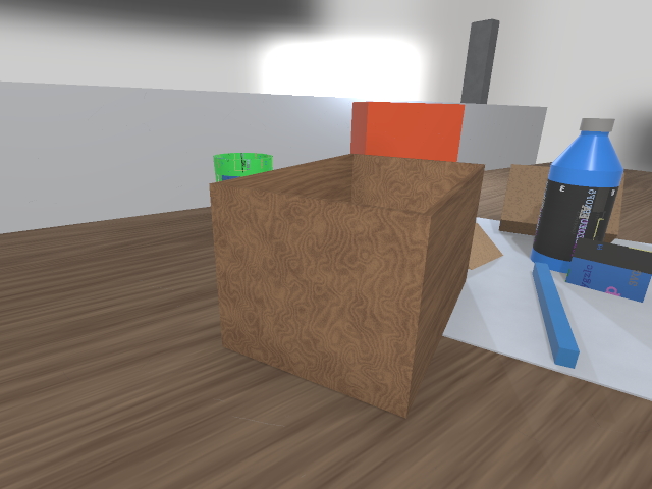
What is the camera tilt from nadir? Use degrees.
70

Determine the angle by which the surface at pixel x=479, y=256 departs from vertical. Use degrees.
51

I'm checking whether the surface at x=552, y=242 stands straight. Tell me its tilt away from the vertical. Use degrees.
0

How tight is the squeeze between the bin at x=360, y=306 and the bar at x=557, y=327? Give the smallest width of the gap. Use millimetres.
69

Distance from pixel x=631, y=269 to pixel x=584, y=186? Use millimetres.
95

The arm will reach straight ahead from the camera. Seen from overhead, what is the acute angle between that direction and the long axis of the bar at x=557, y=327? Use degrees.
22

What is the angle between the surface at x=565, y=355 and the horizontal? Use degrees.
89

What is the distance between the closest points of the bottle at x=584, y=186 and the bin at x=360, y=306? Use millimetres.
115

